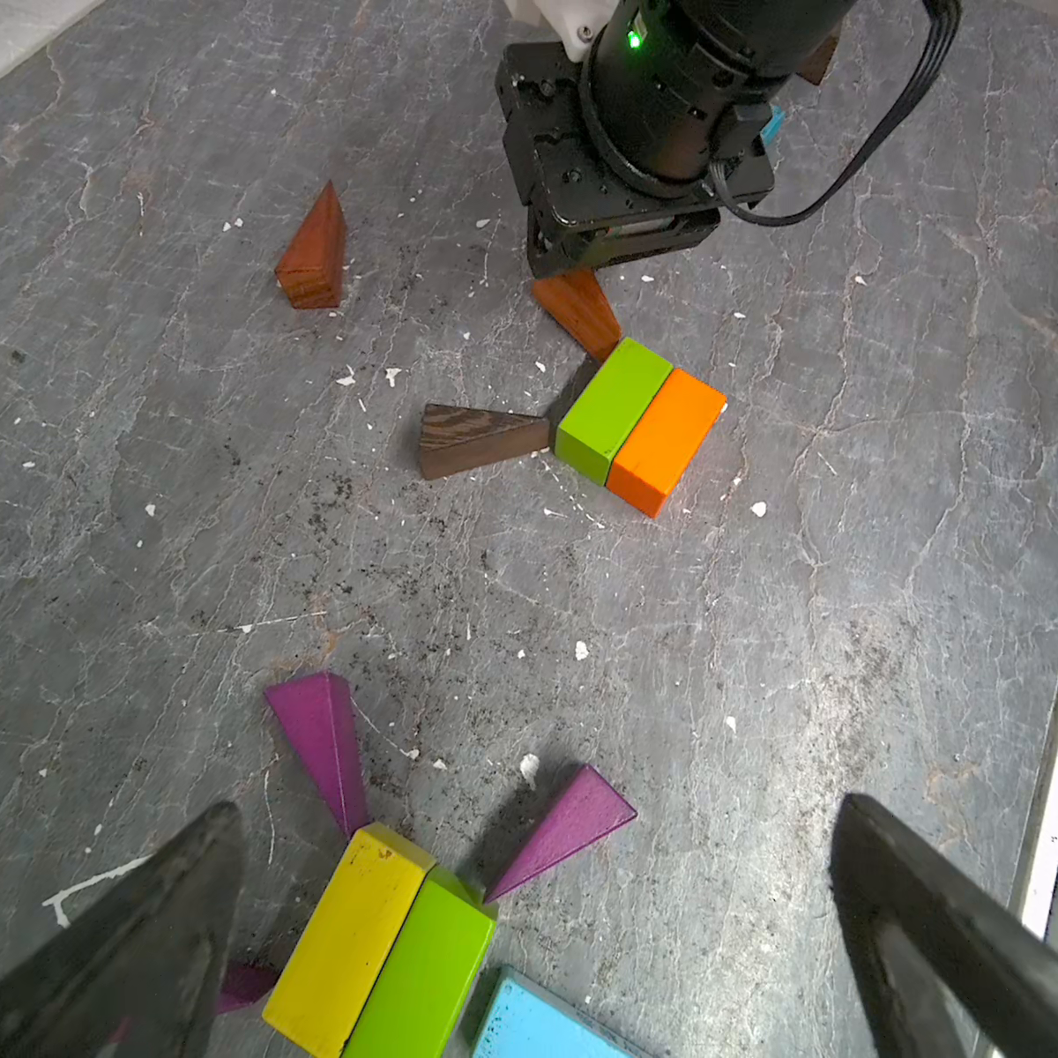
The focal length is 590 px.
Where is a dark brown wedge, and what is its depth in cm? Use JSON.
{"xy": [478, 439], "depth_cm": 27.5}
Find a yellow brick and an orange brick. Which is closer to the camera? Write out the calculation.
Yellow brick: pixel (352, 933), depth ≈ 20.5 cm
Orange brick: pixel (667, 439), depth ≈ 27.6 cm
Compare the depths: 20.5 < 27.6
Closer: yellow brick
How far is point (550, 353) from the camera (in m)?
0.326
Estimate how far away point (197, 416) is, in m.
0.306
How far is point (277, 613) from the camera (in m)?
0.272
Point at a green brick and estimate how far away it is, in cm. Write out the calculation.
Pixel: (428, 972)
Opposite edges: (386, 960), (468, 999)
Apparent size = √((468 − 386)² + (999 − 960)²) = 91 px
Actual size ≈ 3.0 cm
Depth = focal length × actual size / apparent size = 590 × 3.0 / 91 = 19.5 cm
